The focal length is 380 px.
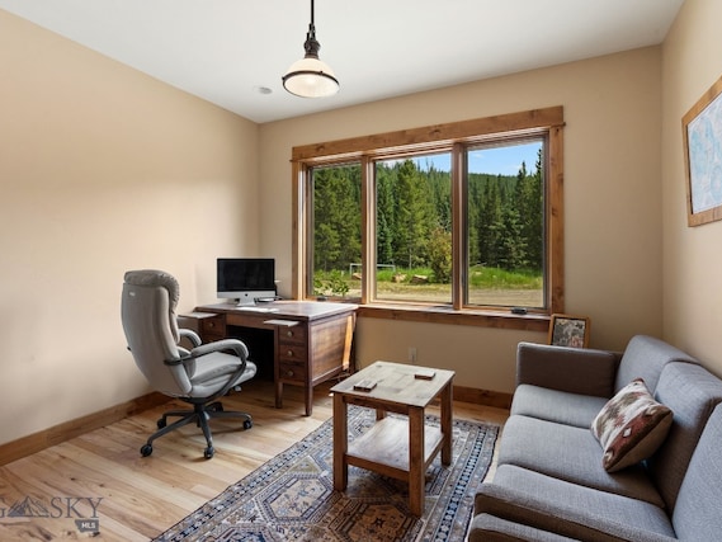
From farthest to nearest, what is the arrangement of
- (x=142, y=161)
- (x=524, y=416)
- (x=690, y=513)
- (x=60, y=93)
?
1. (x=142, y=161)
2. (x=60, y=93)
3. (x=524, y=416)
4. (x=690, y=513)

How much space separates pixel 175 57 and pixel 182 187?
1050mm

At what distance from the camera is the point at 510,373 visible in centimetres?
313

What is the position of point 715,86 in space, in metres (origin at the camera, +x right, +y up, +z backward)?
(1.63, 0.85, -1.80)

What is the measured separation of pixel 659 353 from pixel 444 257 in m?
1.83

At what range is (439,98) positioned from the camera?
3.42m

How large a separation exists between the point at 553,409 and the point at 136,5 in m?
3.38

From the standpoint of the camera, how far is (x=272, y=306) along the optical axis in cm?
356

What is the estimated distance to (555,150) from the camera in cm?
301

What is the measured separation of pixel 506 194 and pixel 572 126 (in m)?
0.68

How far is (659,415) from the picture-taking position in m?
1.44

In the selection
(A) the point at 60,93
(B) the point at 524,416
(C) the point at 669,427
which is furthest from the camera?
(A) the point at 60,93

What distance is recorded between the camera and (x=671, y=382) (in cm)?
162

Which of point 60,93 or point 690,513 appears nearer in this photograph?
point 690,513

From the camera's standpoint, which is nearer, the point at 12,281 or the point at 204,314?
the point at 12,281

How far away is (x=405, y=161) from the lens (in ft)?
12.2

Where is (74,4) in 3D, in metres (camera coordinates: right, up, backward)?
(-1.72, 1.60, -2.28)

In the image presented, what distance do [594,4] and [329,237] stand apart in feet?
9.12

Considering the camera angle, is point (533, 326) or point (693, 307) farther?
point (533, 326)

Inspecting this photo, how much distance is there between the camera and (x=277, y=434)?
2.69 meters

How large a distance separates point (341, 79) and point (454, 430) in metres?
2.94

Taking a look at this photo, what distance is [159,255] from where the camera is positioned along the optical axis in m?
3.27

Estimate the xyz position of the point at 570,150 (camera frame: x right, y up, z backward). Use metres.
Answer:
(1.61, 0.93, -2.98)
